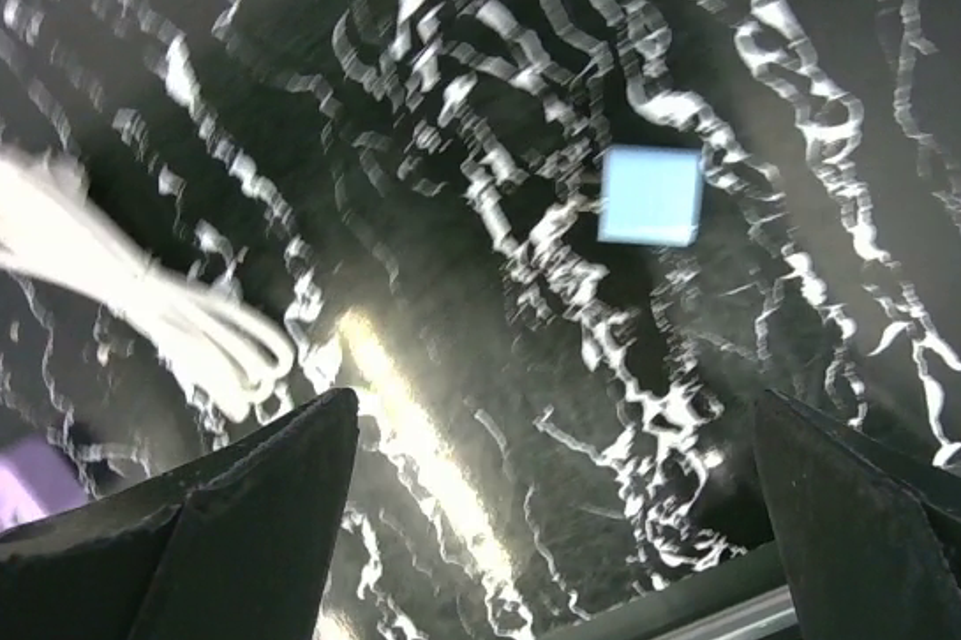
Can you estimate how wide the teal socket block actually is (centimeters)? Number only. 4.5
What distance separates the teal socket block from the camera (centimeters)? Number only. 31.1
